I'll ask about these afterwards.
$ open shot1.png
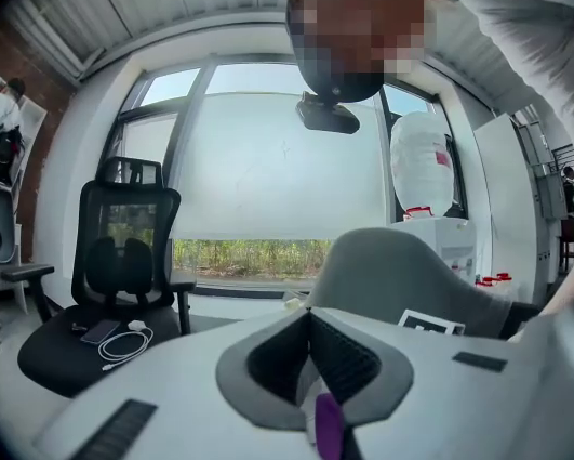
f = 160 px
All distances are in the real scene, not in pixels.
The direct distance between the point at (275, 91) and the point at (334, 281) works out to 62.5 inches.
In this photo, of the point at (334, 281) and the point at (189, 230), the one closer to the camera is the point at (334, 281).
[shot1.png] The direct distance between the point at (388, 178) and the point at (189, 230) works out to 60.5 inches.
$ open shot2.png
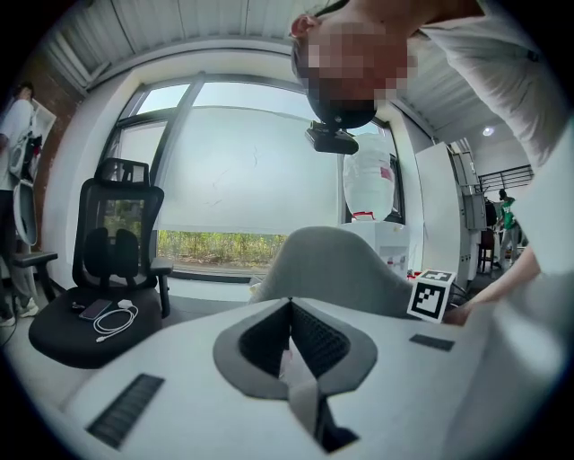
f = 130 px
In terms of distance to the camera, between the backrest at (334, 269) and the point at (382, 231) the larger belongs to the point at (382, 231).
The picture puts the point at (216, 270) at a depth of 39.8 inches.
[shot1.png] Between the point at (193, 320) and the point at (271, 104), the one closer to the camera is the point at (193, 320).
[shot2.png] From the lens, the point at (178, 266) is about 37.2 inches away.
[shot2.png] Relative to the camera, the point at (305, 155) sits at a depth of 46.5 inches.
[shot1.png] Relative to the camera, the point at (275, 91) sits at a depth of 46.0 inches.
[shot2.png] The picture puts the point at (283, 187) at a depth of 44.3 inches.
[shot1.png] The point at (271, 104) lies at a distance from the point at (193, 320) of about 63.2 inches.
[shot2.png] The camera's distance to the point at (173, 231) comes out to 36.7 inches.
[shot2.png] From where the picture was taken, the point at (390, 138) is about 56.8 inches away.
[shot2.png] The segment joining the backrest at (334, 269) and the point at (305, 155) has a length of 46.3 inches.
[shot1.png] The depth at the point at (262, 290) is 41.6 inches.
